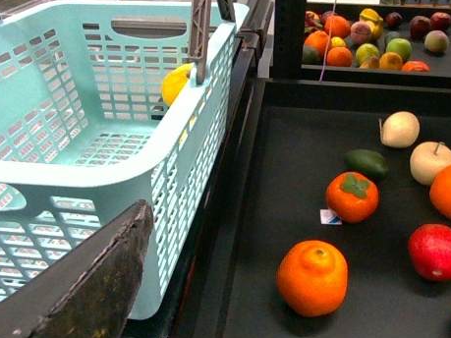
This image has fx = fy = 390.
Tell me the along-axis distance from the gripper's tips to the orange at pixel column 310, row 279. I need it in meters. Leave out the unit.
0.244
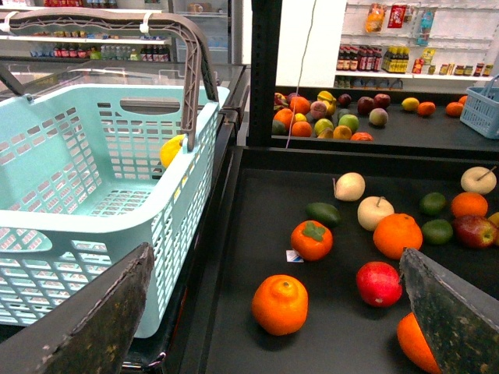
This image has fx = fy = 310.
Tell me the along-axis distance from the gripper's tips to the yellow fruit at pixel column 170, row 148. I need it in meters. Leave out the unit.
0.390
